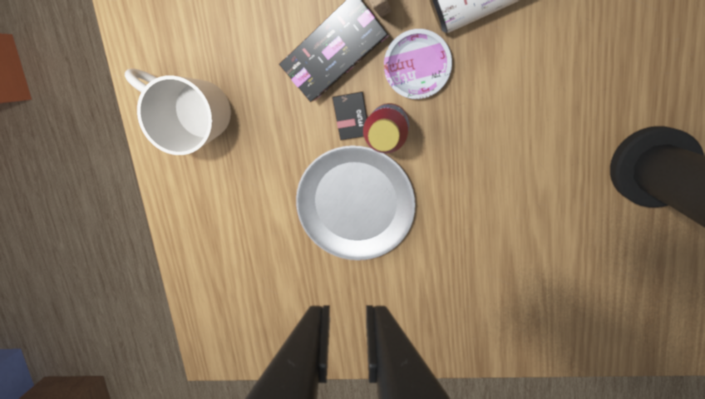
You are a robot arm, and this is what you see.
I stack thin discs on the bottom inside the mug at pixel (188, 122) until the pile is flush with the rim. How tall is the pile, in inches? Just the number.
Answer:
3
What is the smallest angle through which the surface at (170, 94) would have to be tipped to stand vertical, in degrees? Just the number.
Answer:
6
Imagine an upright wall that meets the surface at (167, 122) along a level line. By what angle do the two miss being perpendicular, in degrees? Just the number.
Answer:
84
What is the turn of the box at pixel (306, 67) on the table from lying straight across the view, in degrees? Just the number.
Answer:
40
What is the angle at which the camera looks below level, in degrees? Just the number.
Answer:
72
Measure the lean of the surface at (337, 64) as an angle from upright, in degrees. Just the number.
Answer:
90
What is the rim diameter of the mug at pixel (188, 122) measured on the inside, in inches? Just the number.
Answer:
3
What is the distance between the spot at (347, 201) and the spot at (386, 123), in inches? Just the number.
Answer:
6
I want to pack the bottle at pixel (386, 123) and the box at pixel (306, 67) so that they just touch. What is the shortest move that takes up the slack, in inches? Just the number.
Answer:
2
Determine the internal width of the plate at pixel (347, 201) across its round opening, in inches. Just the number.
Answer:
6
